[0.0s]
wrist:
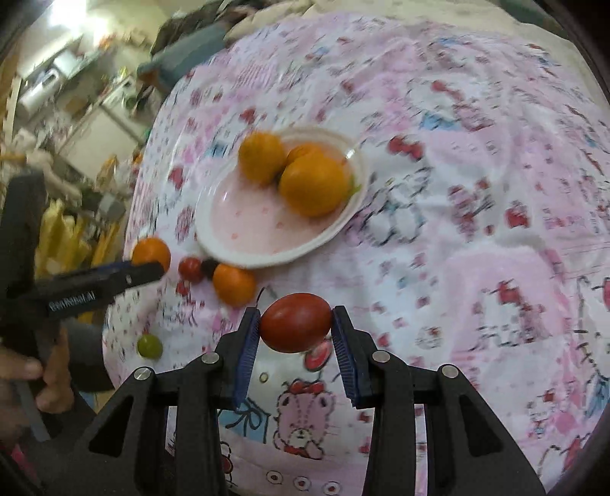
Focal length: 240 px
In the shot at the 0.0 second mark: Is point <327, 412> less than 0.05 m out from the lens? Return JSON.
{"value": false}

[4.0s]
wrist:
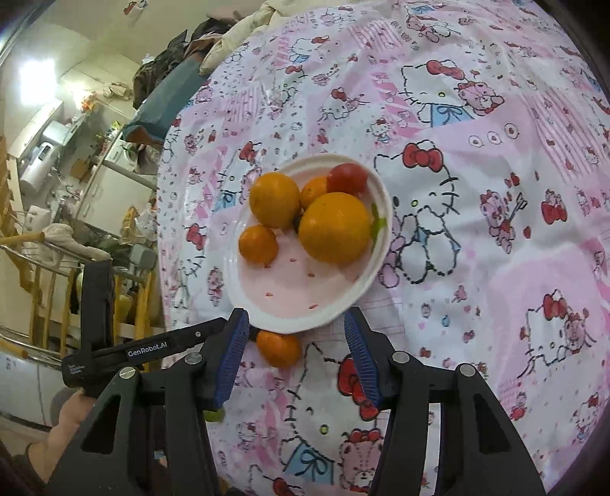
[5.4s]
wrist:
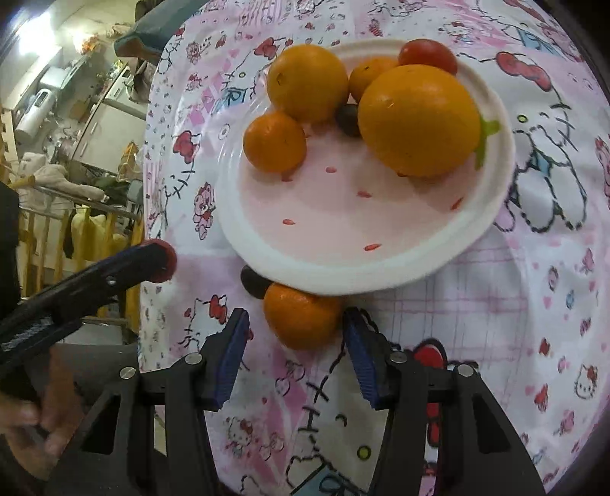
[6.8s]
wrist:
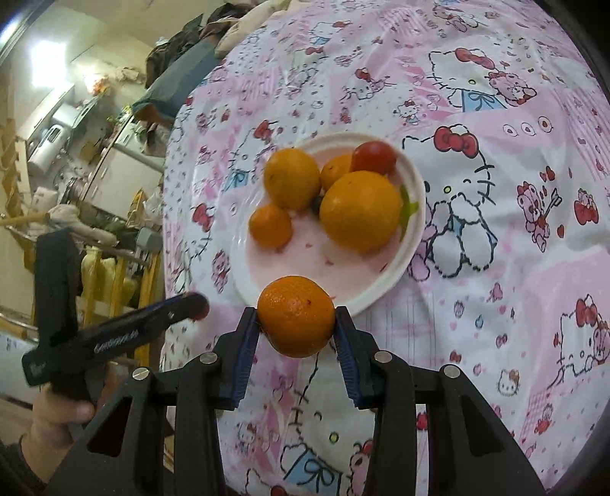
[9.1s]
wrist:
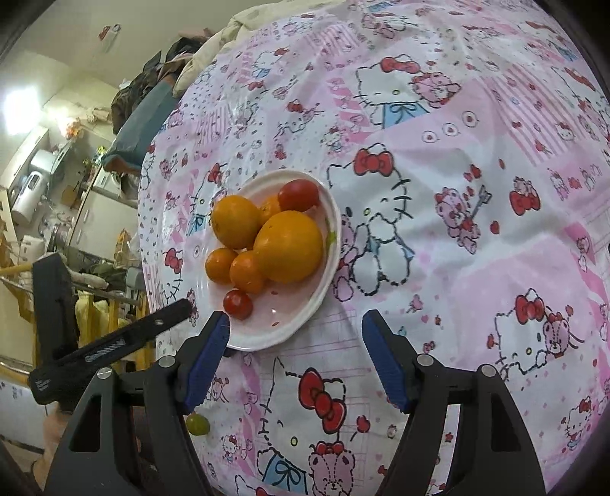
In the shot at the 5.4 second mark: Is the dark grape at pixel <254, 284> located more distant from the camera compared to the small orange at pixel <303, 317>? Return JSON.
{"value": true}

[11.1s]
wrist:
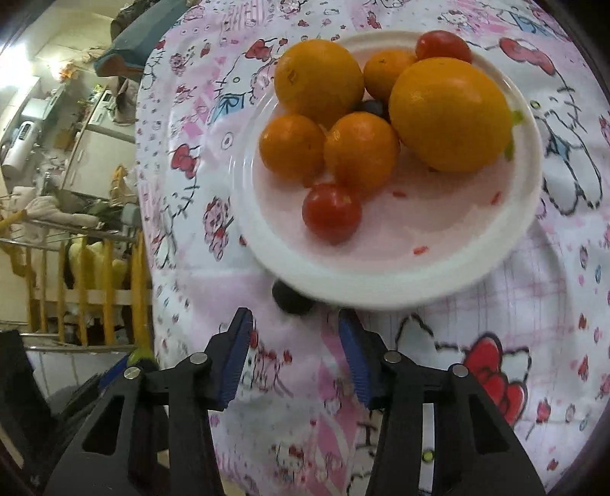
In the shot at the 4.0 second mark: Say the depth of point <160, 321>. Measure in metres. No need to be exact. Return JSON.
{"value_m": 1.39}

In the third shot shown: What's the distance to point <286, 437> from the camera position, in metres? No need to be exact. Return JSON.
{"value_m": 0.12}

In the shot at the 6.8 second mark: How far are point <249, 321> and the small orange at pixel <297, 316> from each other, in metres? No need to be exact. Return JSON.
{"value_m": 0.02}

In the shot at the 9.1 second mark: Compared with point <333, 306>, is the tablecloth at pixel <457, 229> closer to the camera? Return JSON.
{"value": true}

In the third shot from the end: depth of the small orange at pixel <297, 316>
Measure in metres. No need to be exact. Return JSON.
{"value_m": 0.11}

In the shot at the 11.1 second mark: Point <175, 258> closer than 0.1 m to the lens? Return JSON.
{"value": false}

